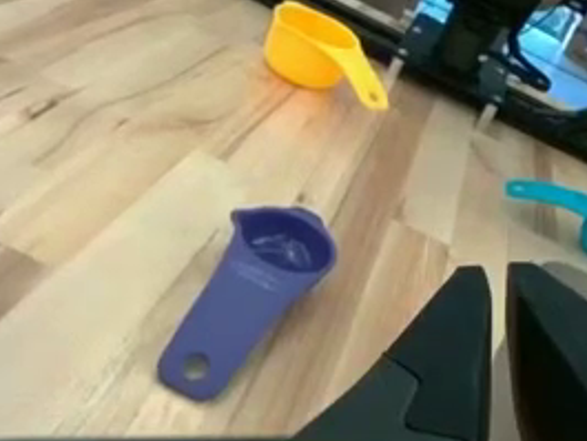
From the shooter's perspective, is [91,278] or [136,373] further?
[91,278]

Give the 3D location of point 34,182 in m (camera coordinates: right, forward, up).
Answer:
(-0.127, 0.389, 0.020)

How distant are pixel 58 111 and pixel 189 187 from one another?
91 mm

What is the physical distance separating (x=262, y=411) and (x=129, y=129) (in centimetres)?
21.8

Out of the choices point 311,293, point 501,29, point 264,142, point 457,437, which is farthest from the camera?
point 501,29

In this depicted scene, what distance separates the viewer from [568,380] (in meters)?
0.071

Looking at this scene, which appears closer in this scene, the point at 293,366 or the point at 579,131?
the point at 293,366

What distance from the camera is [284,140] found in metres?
0.520

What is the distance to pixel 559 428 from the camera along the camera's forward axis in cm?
7.5

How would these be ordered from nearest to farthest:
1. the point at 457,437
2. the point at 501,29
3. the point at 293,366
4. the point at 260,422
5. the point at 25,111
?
the point at 457,437 → the point at 260,422 → the point at 293,366 → the point at 25,111 → the point at 501,29

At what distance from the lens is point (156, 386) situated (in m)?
0.310

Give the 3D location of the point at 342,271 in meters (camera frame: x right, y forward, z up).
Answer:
(0.029, 0.418, -0.029)

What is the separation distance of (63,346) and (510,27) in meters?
0.552

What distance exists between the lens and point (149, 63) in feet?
1.788

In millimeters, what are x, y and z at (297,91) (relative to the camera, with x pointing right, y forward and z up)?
(5, 598, 107)

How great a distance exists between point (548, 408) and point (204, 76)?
0.506m

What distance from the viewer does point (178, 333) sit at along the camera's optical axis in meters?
0.322

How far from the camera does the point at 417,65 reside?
72.1 centimetres

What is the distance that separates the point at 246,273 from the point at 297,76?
0.966 ft

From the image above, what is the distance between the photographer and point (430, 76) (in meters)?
0.725

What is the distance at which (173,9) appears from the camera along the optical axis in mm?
644

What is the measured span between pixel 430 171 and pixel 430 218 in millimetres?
74
